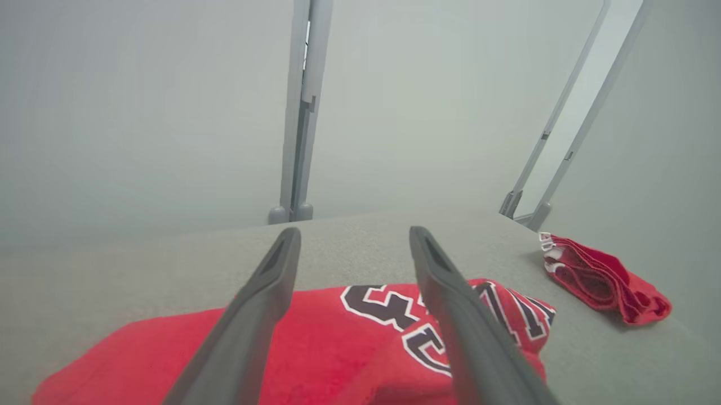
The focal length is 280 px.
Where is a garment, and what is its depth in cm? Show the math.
Pixel: (587, 270)
Endpoints: (583, 301), (616, 257)
Span in pixels = sqrt((616 - 583)^2 + (301 - 257)^2) = 55 px
Actual span ≈ 6.9 cm
Distance from the camera = focal length * actual span / span in pixels = 280 * 6.9 / 55 = 35.1 cm
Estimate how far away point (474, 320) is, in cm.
6.6
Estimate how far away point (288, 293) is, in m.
0.084
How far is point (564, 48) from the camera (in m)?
0.895
